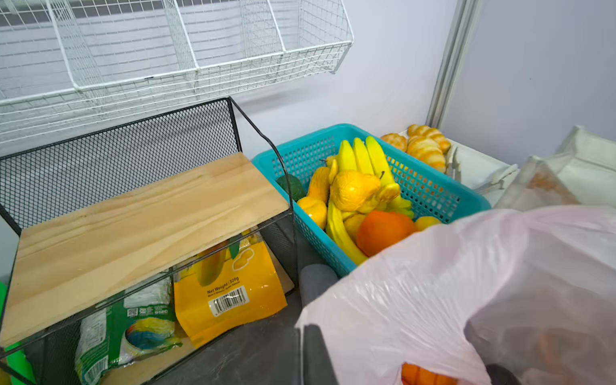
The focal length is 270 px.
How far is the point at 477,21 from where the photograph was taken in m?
0.66

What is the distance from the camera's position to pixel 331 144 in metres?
0.64

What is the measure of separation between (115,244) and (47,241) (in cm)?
8.3

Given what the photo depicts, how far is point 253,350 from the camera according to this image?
14.63 inches

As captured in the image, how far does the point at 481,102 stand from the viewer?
71.4cm

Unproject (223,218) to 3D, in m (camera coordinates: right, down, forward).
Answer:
(-0.101, 0.029, 0.321)

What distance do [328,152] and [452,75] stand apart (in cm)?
40.7

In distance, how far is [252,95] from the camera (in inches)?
20.63

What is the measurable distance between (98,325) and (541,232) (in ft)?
1.52

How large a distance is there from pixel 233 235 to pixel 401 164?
0.37 meters

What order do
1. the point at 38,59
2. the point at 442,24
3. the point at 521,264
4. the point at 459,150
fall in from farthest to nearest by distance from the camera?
the point at 459,150 → the point at 442,24 → the point at 38,59 → the point at 521,264

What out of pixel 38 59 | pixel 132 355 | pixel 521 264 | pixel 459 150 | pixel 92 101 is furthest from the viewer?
pixel 459 150

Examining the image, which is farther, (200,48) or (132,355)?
(200,48)

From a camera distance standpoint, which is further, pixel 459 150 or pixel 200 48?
pixel 459 150

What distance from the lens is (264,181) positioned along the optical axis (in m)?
0.38

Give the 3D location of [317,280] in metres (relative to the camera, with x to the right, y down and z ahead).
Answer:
(0.014, 0.123, 0.411)

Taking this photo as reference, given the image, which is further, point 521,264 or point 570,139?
point 570,139

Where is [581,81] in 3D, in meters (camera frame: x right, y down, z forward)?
(0.528, -0.202, 0.546)

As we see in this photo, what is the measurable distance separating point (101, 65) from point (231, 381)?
444mm

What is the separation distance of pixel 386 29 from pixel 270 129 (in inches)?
12.88

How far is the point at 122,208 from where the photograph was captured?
1.100 feet

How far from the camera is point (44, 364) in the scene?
0.27 metres

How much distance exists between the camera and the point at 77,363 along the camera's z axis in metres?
0.32
